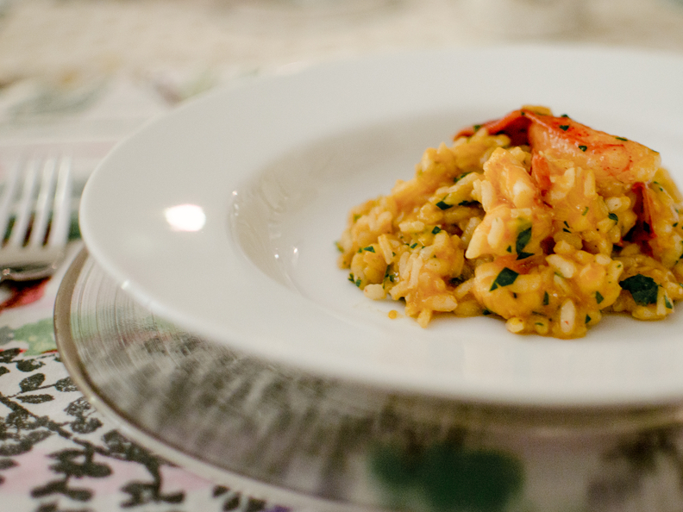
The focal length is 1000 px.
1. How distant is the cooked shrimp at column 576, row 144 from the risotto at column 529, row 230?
1.4 in
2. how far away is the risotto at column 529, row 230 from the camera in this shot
11.0 in
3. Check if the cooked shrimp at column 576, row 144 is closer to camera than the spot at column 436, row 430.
no
